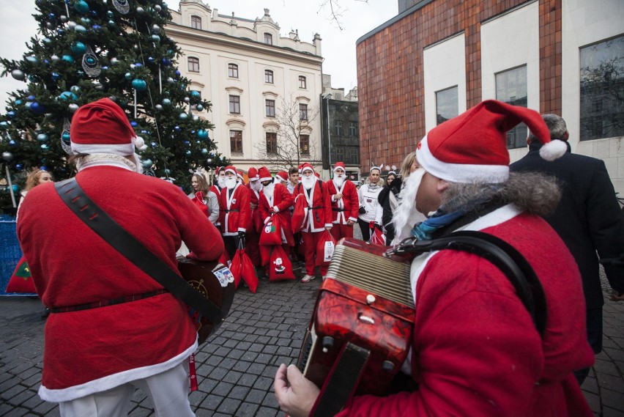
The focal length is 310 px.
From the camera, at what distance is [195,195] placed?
19.4 feet

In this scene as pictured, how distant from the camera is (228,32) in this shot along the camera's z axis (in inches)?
1266

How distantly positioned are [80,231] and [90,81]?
5023 millimetres

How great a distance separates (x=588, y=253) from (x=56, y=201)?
3.31 meters

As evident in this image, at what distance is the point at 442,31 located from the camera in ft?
53.9

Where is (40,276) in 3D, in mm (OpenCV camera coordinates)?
(-1374, 345, 1559)

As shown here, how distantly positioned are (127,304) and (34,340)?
12.5 feet

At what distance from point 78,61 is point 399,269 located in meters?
6.62

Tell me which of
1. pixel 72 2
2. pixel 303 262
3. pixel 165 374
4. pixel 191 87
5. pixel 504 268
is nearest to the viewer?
pixel 504 268

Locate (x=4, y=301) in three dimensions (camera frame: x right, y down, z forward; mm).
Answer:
(-5363, 1624, 5375)

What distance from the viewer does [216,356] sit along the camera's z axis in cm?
336

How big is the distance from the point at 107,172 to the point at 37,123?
16.8 ft

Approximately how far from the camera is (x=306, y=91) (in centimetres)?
3619

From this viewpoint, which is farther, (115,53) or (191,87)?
(191,87)

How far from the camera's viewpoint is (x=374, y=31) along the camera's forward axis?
788 inches

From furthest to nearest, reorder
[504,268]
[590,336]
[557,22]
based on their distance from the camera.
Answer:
[557,22] → [590,336] → [504,268]

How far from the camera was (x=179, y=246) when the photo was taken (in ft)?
5.79

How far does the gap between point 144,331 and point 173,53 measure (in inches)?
246

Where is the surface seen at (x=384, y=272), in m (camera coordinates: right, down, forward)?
(0.27, 0.24, 1.14)

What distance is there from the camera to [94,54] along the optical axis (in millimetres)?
5316

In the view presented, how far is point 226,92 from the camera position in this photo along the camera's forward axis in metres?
31.1

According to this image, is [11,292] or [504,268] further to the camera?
[11,292]
